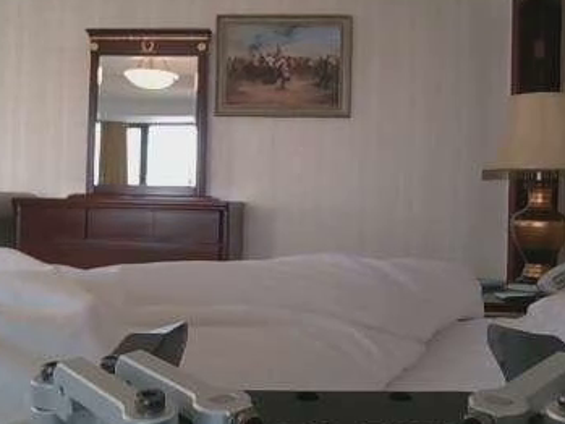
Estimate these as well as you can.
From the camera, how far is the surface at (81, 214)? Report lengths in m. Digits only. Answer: 3.24
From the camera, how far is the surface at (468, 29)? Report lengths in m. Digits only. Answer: 3.48
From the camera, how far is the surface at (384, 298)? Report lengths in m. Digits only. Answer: 1.11
